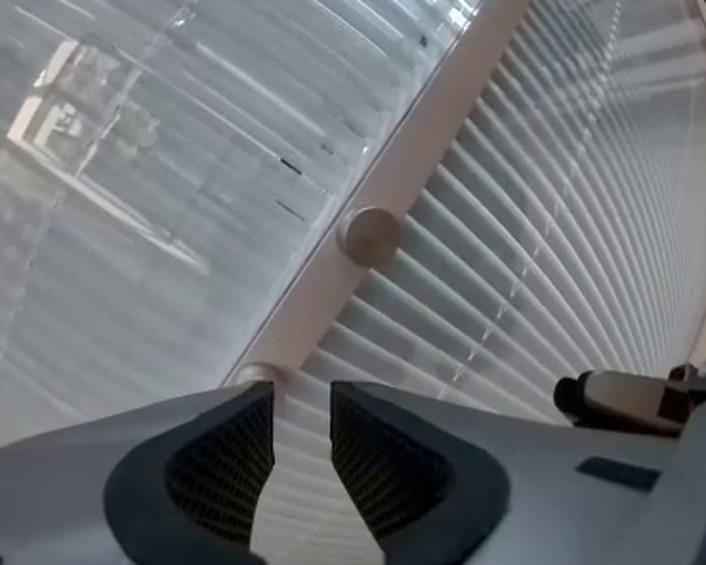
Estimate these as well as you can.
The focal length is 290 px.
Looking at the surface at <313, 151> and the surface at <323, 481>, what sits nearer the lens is the surface at <313, 151>.
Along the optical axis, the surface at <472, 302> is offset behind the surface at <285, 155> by 84 mm.
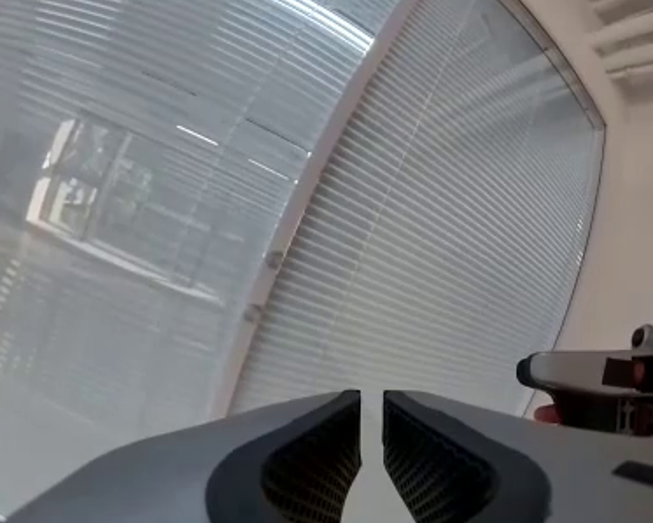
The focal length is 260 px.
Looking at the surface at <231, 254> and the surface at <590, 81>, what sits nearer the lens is the surface at <231, 254>.
